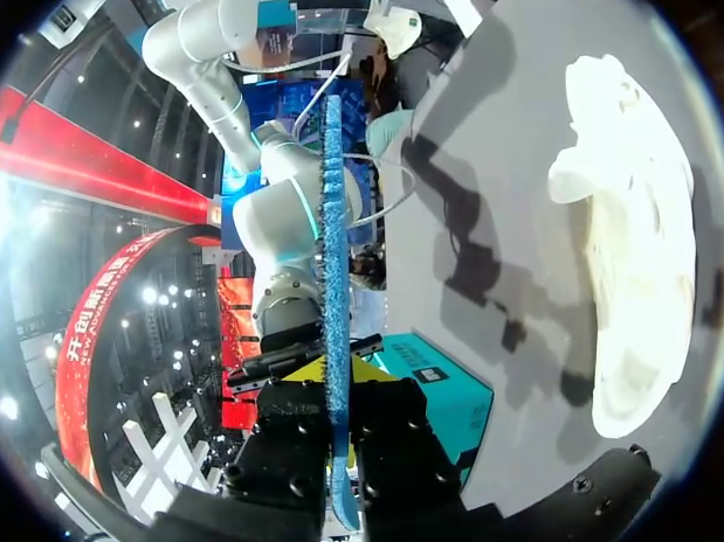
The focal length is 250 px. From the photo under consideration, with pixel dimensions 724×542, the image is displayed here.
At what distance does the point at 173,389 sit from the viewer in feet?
12.793

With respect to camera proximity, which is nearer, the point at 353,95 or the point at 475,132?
the point at 475,132

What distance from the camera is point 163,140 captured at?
135.35 inches

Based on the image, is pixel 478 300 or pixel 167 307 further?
pixel 167 307

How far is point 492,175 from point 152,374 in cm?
589.5

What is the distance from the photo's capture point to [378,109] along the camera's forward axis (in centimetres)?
279.2

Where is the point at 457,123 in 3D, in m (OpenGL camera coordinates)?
(0.184, 0.278, -0.383)

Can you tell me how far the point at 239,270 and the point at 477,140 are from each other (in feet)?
21.611

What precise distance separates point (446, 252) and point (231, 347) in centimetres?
687.2

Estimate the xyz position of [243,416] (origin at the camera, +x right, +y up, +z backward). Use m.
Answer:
(-3.221, -4.062, -5.427)

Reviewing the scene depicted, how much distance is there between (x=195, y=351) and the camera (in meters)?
5.023

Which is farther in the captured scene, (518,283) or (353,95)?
(353,95)

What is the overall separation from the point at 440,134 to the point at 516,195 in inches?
10.22

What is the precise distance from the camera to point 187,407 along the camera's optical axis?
4.094 m

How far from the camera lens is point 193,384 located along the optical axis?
15.246 ft

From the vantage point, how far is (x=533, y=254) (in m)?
0.259

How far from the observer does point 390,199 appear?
2.732 ft
